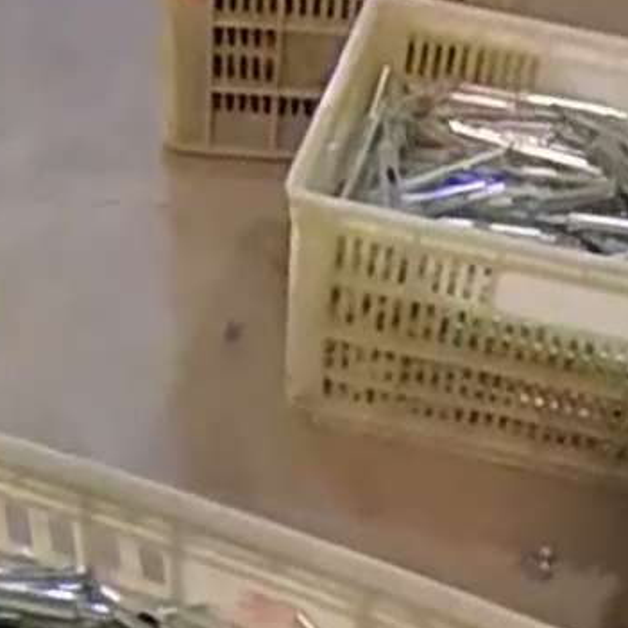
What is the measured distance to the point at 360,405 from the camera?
1124 mm

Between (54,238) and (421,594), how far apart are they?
0.76m

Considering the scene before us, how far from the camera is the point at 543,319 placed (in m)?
1.01

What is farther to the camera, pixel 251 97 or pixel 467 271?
pixel 251 97

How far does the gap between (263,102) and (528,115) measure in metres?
0.30

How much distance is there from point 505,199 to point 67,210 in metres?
0.48

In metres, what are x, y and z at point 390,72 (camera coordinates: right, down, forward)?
(0.069, -0.219, 1.169)

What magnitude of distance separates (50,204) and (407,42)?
414 millimetres

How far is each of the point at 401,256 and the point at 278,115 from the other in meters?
0.41

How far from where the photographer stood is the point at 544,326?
1012mm

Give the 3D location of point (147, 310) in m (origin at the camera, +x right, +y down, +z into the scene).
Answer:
(-0.167, -0.004, 1.333)

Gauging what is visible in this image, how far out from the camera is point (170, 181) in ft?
4.27

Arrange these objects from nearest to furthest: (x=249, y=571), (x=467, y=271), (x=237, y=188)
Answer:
(x=249, y=571), (x=467, y=271), (x=237, y=188)

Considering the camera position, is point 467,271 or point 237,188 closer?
point 467,271

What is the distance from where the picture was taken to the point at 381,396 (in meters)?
1.11

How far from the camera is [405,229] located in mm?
981

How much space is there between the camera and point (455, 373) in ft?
3.52

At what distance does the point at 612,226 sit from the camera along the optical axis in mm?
1089

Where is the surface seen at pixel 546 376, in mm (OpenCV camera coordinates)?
(189, 51, 1053)

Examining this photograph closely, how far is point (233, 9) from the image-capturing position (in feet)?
4.17

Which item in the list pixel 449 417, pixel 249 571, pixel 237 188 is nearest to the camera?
pixel 249 571

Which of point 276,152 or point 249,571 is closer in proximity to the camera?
point 249,571

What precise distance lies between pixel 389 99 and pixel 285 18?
0.18m
